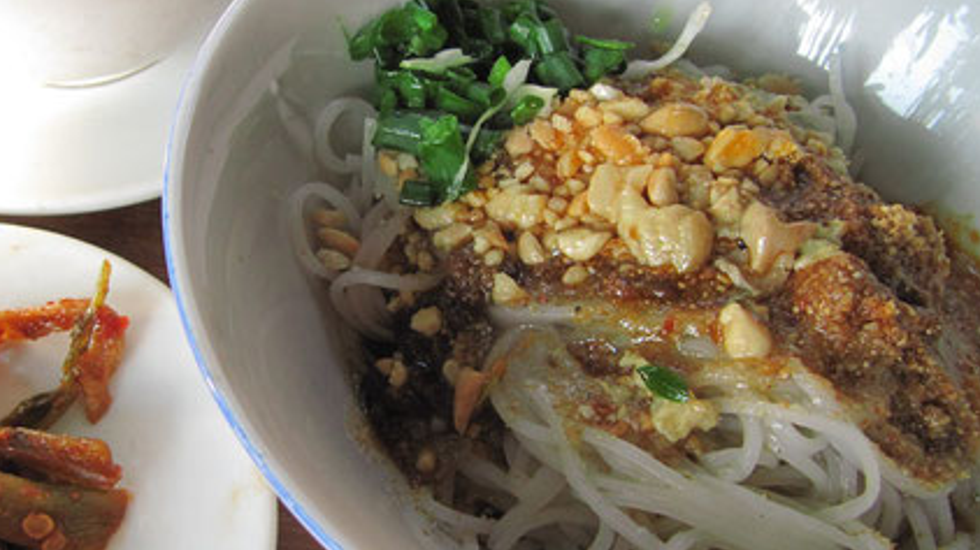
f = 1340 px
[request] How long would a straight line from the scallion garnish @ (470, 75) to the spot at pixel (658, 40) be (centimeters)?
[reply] About 5.7 cm apart.
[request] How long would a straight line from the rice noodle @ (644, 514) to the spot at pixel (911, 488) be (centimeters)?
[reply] About 5.1 cm apart.
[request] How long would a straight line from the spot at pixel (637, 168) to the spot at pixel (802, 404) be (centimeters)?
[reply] About 5.6 cm apart.
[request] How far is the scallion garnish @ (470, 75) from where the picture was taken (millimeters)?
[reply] Roughly 289 mm.
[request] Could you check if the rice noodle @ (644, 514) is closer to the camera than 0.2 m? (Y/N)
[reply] N.
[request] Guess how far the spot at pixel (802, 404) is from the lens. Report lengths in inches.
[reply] Maybe 10.2 in.
